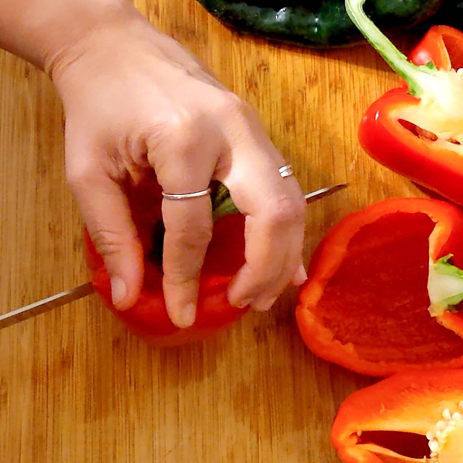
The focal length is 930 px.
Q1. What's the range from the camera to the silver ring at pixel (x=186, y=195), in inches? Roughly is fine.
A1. 14 inches

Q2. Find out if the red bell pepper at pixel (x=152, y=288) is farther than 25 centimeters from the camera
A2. Yes

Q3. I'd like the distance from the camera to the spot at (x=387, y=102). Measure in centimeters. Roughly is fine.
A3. 45 centimeters

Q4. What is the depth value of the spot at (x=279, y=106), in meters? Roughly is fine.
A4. 0.46 meters

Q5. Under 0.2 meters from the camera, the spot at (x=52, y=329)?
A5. No

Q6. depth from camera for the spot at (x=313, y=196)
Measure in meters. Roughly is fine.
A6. 0.44 meters

